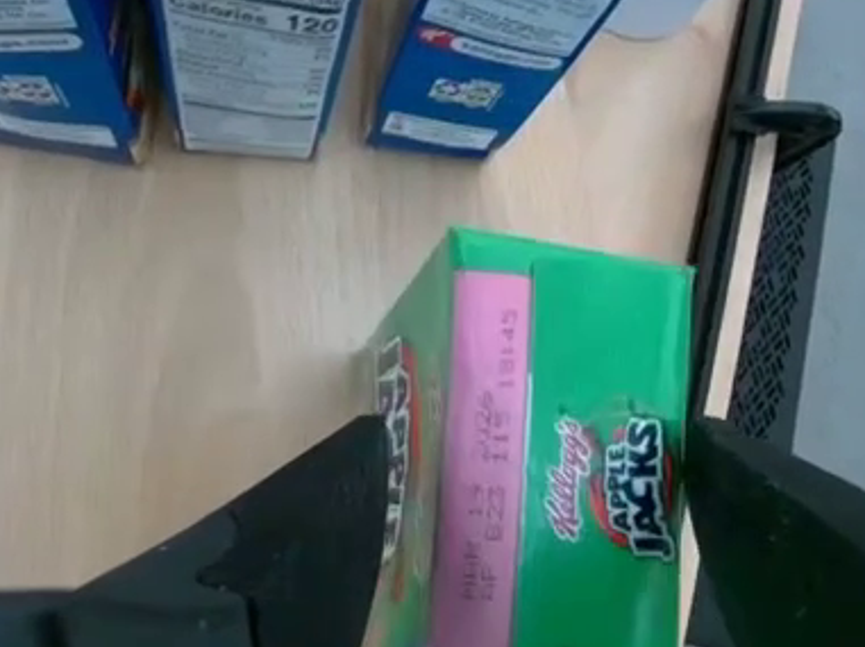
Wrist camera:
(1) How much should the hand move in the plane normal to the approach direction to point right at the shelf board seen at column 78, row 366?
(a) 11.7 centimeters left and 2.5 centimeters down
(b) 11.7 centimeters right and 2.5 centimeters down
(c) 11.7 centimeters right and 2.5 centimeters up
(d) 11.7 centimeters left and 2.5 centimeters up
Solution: (a) 11.7 centimeters left and 2.5 centimeters down
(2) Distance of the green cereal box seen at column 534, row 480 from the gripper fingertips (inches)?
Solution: 0.5 inches
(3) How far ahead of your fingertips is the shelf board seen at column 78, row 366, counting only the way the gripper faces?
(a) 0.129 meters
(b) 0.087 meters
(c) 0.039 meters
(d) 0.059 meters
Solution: (b) 0.087 meters
